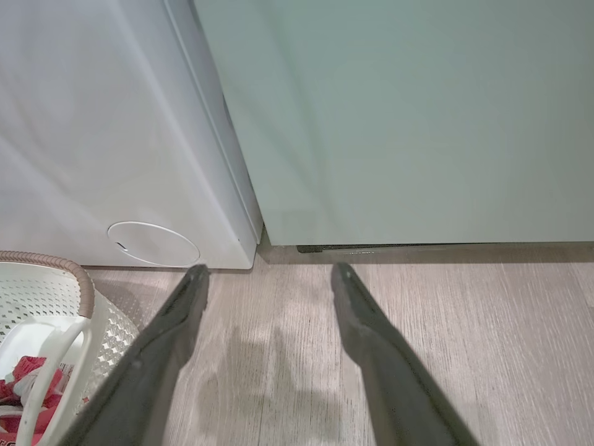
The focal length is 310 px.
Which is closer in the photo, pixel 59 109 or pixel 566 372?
pixel 59 109

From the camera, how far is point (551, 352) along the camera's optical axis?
1.124ft

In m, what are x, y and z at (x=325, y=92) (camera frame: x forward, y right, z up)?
(0.185, 0.017, 0.078)

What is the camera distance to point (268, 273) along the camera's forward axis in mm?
426

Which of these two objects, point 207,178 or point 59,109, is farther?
point 207,178

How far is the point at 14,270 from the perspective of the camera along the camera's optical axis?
0.319 m

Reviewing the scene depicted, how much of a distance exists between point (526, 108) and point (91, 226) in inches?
15.96

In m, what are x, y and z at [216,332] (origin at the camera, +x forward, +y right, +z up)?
(0.386, -0.105, -0.144)

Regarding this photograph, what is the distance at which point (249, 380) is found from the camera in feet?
1.143

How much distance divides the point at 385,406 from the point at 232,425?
1.075 ft

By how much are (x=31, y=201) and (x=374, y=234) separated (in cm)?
36.3

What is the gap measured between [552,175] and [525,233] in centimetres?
8.7

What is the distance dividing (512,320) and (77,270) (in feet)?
1.564

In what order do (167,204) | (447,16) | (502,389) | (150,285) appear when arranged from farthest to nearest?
(150,285) → (502,389) → (167,204) → (447,16)

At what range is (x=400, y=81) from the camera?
178 millimetres

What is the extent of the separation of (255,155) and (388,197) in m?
0.119

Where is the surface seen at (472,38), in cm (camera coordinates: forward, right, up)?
(15.8, 8.8, 9.3)

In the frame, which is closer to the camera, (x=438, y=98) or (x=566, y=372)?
(x=438, y=98)

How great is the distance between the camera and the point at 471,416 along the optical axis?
314 millimetres

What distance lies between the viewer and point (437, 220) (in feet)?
0.964

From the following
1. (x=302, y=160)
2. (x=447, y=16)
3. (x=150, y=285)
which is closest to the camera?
(x=447, y=16)

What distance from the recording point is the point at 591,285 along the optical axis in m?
0.380

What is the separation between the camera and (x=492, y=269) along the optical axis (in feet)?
1.324
